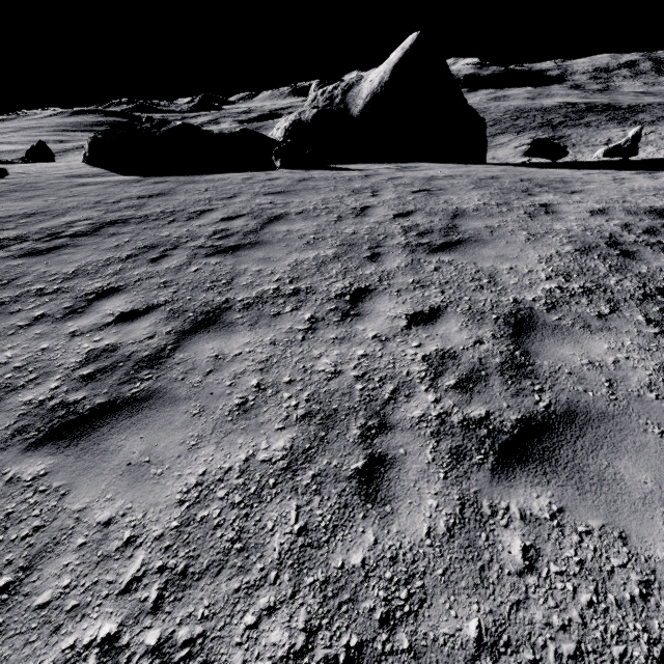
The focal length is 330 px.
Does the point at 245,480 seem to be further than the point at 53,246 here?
No

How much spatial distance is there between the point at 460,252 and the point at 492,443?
3.93 m

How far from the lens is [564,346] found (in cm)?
371

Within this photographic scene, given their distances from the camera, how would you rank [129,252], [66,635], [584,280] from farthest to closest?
[129,252] > [584,280] > [66,635]

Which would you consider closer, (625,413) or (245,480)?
(245,480)

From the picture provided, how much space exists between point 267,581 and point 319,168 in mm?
15292

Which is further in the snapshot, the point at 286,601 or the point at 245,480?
the point at 245,480

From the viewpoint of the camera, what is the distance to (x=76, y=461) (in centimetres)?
294

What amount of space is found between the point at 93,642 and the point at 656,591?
10.9ft

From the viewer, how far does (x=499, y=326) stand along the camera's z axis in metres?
4.07

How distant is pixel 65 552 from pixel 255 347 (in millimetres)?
2392

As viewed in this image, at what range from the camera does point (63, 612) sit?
207 cm

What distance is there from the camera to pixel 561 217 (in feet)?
22.8

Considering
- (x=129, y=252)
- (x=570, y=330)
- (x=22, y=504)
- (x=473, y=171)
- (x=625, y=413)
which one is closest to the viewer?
(x=22, y=504)

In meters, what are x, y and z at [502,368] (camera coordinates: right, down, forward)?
(1.79, 0.39, 3.49)

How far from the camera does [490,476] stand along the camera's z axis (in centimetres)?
258

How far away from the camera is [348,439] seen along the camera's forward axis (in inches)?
115

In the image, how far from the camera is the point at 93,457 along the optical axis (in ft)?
9.70

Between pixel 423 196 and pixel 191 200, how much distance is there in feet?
21.5

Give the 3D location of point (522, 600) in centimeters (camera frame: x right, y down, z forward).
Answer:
(113, 159, 197)

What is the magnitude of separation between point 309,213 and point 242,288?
144 inches

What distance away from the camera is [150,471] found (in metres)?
2.81

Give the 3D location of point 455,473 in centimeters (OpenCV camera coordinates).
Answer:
(98, 112, 262)
